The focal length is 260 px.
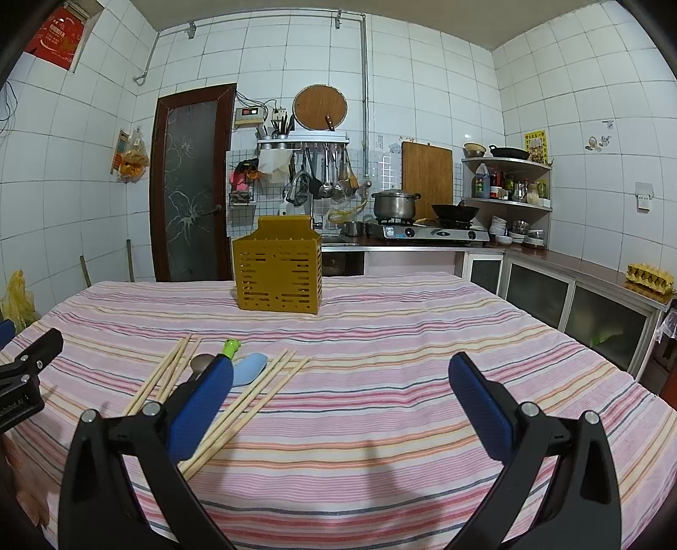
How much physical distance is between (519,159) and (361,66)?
4.439 feet

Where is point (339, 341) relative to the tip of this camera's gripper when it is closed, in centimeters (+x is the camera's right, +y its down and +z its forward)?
(0.0, 5.0, 21.9)

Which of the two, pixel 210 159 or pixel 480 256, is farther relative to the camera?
pixel 210 159

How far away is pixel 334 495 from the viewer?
13.1 cm

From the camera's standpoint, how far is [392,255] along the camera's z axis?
4.244 ft

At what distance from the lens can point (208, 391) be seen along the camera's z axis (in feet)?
0.266

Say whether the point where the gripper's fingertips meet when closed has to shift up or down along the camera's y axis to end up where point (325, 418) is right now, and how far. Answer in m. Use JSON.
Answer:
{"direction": "down", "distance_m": 0.089}

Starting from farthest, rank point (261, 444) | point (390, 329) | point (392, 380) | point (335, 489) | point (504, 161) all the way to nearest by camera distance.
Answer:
point (504, 161) > point (390, 329) > point (392, 380) > point (261, 444) > point (335, 489)

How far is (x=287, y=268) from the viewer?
437 millimetres

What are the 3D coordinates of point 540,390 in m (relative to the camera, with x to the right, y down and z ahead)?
(0.222, 0.124, 0.204)

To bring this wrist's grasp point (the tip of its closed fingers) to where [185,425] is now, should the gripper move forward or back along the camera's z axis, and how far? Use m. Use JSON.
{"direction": "back", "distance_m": 0.067}

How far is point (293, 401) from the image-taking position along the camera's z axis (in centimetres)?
23.1

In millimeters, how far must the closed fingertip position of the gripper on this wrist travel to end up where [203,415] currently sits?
75

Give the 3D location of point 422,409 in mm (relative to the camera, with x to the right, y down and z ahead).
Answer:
(79, 124, 215)

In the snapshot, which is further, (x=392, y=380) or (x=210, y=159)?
(x=210, y=159)

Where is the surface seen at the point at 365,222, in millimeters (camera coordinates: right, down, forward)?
(169, -362, 1674)

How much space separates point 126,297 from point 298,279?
0.430m

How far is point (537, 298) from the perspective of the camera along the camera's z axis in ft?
3.749

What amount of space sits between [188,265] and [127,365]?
1669mm

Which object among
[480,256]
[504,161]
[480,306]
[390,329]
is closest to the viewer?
[390,329]

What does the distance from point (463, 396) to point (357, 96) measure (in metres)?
1.983

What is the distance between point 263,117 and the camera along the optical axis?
1.455 m

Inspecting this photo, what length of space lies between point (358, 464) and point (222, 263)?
1.774 metres

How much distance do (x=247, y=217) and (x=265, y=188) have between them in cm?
22.5

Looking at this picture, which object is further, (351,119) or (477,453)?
(351,119)

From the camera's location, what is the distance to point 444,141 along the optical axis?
172.2cm

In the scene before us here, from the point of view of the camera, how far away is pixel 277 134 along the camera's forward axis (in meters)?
1.469
